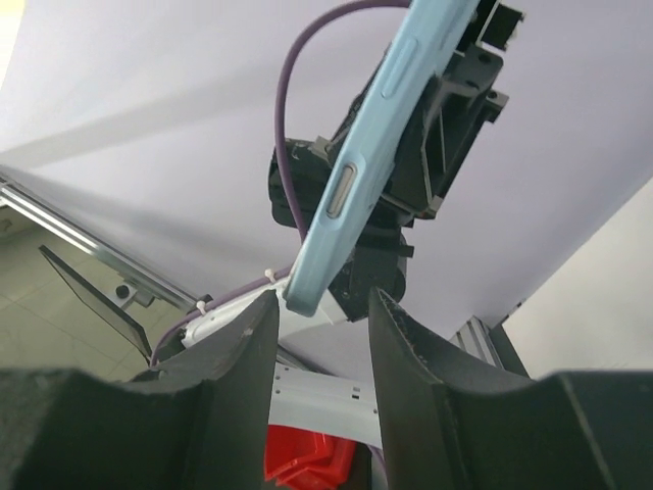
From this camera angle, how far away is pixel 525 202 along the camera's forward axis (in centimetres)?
64.9

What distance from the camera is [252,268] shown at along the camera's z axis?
744 millimetres

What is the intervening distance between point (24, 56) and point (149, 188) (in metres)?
0.278

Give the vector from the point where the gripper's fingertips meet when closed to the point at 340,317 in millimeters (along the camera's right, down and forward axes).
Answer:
(12, 41, 195)

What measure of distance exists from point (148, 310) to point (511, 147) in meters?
0.716

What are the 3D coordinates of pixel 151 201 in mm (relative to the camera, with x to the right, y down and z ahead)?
(-319, -88, 718)

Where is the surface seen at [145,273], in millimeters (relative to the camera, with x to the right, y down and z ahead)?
(-349, 44, 758)

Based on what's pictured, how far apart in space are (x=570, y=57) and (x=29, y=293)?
10.585 ft

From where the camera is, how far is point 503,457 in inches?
1.69

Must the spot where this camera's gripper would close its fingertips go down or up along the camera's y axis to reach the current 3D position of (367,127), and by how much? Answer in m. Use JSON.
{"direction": "up", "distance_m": 0.056}

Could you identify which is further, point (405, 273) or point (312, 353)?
point (312, 353)

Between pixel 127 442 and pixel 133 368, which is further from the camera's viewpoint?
pixel 133 368

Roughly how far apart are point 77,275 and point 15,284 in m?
2.670

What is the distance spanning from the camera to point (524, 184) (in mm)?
637

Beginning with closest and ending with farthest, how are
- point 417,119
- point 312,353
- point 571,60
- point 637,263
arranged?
1. point 417,119
2. point 637,263
3. point 571,60
4. point 312,353

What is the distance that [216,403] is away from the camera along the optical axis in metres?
0.065

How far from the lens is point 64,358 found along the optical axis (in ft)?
8.206

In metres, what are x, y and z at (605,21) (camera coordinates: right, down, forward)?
(0.383, -0.314, 0.544)

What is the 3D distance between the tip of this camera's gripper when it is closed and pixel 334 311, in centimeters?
19.7

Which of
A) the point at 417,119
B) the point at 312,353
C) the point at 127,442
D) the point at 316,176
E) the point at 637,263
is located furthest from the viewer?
the point at 312,353

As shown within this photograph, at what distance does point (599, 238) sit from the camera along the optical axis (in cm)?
56.1

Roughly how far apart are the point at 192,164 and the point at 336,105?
10.43 inches

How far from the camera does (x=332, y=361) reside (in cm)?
80.3

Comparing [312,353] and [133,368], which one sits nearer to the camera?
[312,353]

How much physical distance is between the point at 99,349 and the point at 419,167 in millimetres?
2993

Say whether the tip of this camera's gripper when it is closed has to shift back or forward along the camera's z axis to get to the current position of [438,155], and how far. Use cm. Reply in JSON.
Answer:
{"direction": "forward", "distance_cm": 6.9}

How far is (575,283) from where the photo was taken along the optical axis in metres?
0.551
